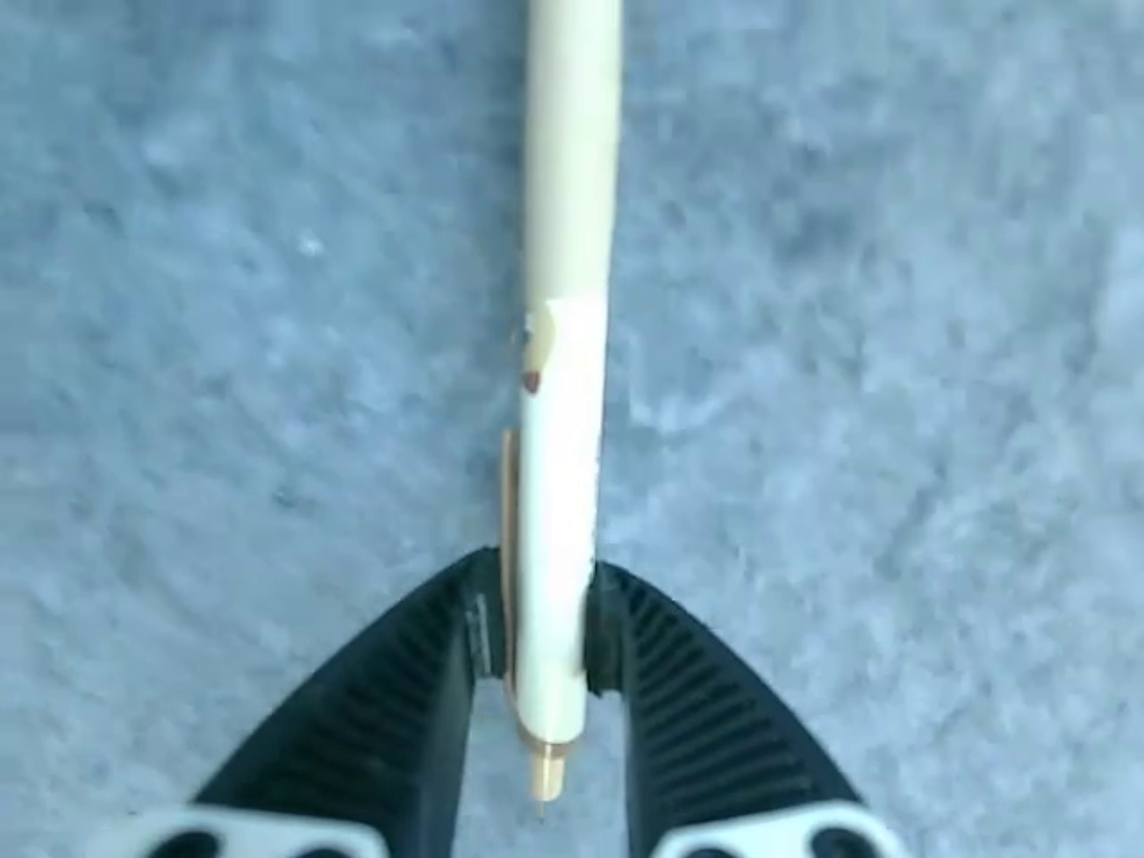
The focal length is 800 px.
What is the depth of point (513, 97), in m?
0.109
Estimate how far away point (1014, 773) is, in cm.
15.2
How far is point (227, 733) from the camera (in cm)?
15.2
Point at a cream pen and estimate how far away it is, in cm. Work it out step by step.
Location: (569, 358)
Endpoints: (521, 396), (603, 401)
Size in pixels = sqrt((603 - 521)^2 + (401 - 396)^2) = 82 px
Actual size ≈ 1.1 cm
Distance = focal length * actual size / size in pixels = 800 * 1.1 / 82 = 10.7 cm
